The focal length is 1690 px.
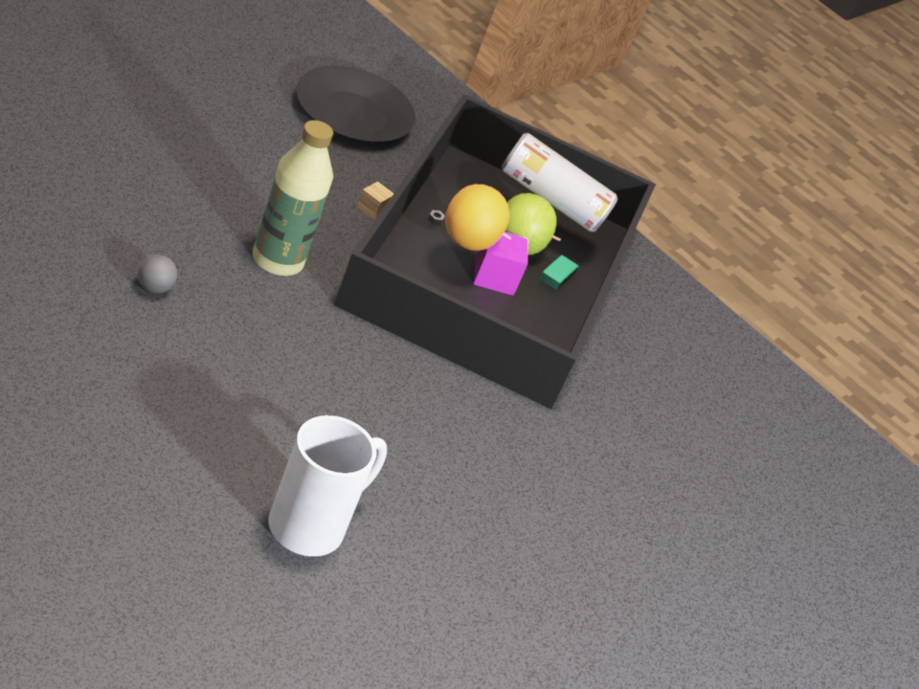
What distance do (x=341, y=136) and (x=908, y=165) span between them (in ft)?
7.641

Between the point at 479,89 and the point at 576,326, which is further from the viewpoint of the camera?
the point at 479,89

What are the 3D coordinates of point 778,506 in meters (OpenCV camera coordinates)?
(0.342, 0.174, 1.804)

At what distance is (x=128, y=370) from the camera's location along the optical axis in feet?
5.422

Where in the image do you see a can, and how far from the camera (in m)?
(559,183), 1.949 m

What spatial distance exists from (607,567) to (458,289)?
399mm

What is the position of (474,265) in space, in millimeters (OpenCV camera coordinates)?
(17, -91, 1941)

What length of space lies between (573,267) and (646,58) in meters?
2.140

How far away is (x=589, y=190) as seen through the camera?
195.1 cm

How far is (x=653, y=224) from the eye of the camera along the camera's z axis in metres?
3.509

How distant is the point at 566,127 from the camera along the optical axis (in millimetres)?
3676

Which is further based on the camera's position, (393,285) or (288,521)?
(393,285)

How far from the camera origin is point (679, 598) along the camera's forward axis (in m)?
1.659

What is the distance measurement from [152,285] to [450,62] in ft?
6.888

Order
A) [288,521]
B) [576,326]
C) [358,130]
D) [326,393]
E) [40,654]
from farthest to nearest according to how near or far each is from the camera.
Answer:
[358,130] → [576,326] → [326,393] → [288,521] → [40,654]

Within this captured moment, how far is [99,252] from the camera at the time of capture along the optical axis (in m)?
1.764

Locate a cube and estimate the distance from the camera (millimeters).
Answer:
(373, 199), 1937 millimeters

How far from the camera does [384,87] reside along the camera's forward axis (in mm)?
2129

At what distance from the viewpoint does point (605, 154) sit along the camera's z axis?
364.7cm
